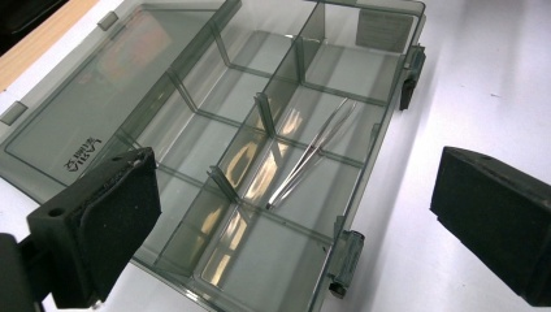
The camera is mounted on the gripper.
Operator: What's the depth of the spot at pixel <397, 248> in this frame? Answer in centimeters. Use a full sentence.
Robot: Looking through the camera, the spot at pixel <397, 248> is about 14.2 cm away.
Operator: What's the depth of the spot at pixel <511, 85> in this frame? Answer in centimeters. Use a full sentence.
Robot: Looking through the camera, the spot at pixel <511, 85> is about 18.0 cm away.
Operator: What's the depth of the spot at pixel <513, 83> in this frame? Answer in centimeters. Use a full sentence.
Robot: Looking through the camera, the spot at pixel <513, 83> is about 18.0 cm away.
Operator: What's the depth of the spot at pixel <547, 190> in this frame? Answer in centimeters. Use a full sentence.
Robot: Looking through the camera, the spot at pixel <547, 190> is about 6.2 cm away.
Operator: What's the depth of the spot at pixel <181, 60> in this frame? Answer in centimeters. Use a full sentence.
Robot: Looking through the camera, the spot at pixel <181, 60> is about 18.1 cm away.
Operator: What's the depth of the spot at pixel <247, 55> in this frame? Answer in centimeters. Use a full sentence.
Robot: Looking through the camera, the spot at pixel <247, 55> is about 22.8 cm away.
